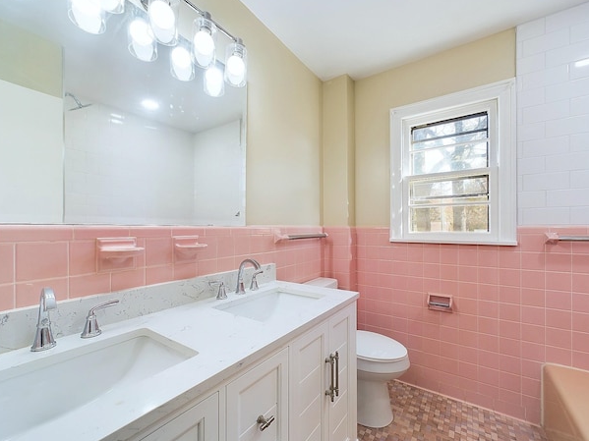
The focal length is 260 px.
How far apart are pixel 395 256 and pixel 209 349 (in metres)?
1.67

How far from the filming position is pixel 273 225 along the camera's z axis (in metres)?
1.67

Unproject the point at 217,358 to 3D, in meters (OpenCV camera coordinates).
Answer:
(-0.19, 0.35, 0.66)

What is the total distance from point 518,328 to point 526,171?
99cm

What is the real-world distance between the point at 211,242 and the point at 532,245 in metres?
1.89

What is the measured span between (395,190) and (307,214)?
73cm

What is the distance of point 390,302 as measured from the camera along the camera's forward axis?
2032 millimetres

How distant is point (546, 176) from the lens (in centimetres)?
151

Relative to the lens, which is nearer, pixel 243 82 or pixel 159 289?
pixel 159 289

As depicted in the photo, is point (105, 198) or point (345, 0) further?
point (345, 0)

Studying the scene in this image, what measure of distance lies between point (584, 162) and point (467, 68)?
924 mm

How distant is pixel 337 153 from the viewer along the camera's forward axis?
2171 millimetres

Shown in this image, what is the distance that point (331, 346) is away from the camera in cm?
109

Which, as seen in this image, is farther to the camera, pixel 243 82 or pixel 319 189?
pixel 319 189

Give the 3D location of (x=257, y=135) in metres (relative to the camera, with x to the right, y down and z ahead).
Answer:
(-0.23, -0.52, 1.59)

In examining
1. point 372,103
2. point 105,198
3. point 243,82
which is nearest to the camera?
point 105,198

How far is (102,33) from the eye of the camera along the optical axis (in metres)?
0.96

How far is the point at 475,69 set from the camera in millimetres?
1740

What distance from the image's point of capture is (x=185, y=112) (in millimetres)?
1244

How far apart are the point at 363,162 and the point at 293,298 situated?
53.7 inches

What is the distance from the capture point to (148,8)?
1.04 meters

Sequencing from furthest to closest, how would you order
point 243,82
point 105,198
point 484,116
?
point 484,116, point 243,82, point 105,198

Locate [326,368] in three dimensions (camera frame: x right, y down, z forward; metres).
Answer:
(0.14, 0.62, 1.06)
